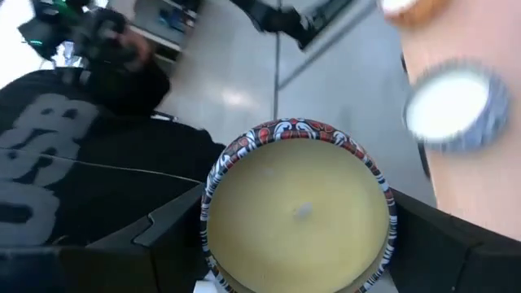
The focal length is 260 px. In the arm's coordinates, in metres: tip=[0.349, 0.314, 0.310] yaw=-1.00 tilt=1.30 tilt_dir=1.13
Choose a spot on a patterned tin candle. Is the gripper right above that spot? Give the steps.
Patterned tin candle: at (299, 211)
Going straight down, the gripper lands at: (487, 239)
Offset right in the picture ≈ 0.014 m, after correcting for the viewing angle (in raw pixels, the point is left of the landing spot)
Offset up in the picture ≈ -0.012 m, after correcting for the viewing angle (in raw pixels, the point is above the landing spot)
Picture right, in the arm's axes = (cos(yaw), sin(yaw)) = (cos(-1.00), sin(-1.00)) = (0.540, -0.841)
Picture up, in the arm's axes = (-sin(yaw), cos(yaw)) = (0.841, 0.540)
Move = offset right · picture right + offset up · picture up = 0.014 · (0.540, -0.841) + (-0.012) · (0.841, 0.540) = (-0.003, -0.018) m
New position = tip + move = (0.349, 0.314) + (-0.003, -0.018) = (0.346, 0.296) m
Length of the move = √((-0.003)² + (-0.018)²) = 0.018 m
Lined up (within 0.02 m)? 0.018 < 0.02, so yes
